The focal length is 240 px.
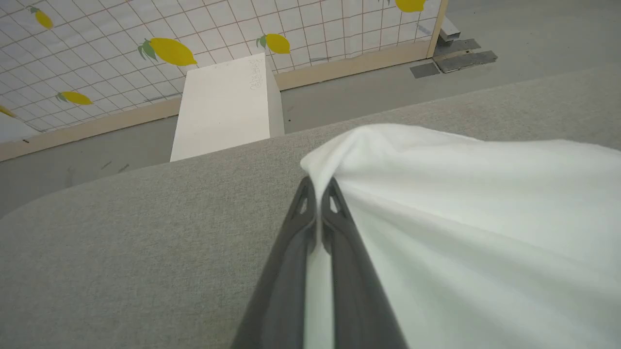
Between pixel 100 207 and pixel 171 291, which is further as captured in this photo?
pixel 100 207

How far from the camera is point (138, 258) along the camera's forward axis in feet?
0.53

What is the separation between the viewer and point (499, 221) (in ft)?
0.44

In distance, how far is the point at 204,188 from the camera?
18.5cm

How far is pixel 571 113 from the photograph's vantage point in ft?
0.55

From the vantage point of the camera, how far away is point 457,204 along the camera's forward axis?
0.449 ft

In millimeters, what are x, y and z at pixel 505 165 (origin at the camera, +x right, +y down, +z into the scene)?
(123, 0, 147)

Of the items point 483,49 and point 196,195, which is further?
point 483,49

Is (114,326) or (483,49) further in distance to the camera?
(483,49)

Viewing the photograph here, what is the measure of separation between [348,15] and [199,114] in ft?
1.41

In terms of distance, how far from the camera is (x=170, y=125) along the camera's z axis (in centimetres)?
75.5

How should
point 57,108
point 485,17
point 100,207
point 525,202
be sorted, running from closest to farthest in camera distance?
point 525,202 < point 100,207 < point 57,108 < point 485,17

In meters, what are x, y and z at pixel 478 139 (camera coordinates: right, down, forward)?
(0.123, -0.019, 0.170)

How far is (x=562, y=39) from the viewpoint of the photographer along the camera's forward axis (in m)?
0.69

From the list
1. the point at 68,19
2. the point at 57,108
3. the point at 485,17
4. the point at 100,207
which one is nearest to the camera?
the point at 100,207

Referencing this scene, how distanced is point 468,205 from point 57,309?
28.1 cm

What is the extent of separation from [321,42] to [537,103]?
542mm

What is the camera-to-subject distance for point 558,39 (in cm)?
68.9

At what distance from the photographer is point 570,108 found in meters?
0.17

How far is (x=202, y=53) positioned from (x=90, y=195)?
505 millimetres

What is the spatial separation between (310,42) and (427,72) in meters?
0.36

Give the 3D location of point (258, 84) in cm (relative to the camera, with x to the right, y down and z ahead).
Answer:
(-12.4, -19.7, 56.6)

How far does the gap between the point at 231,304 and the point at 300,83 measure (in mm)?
680
